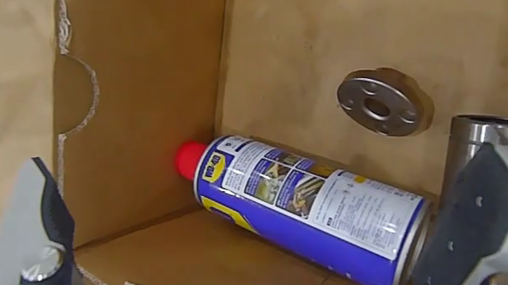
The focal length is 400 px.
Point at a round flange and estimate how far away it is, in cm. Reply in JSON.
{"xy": [385, 101], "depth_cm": 25.3}
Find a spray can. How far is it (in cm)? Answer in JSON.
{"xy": [311, 213], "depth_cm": 24.9}
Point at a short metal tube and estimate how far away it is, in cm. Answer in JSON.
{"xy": [504, 132], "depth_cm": 20.1}
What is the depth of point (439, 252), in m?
0.093
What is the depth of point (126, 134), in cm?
29.9
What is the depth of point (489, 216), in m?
0.081
